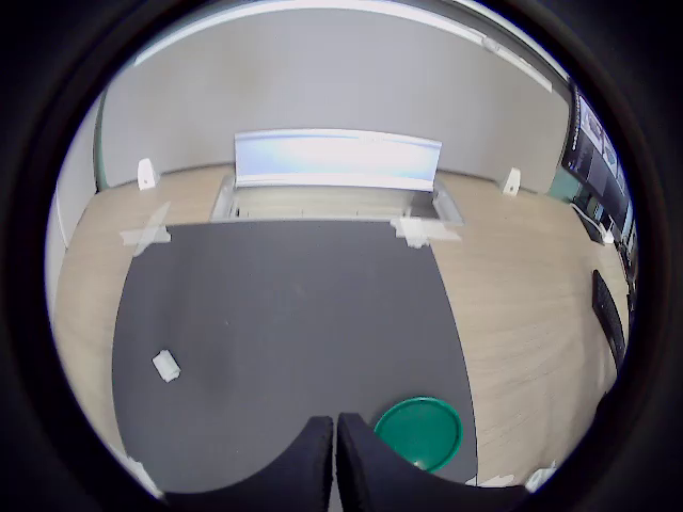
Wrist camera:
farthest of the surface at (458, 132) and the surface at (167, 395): The surface at (458, 132).
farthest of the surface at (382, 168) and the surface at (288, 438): The surface at (382, 168).
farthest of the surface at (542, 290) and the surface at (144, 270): The surface at (542, 290).
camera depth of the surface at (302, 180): 43.3 cm.
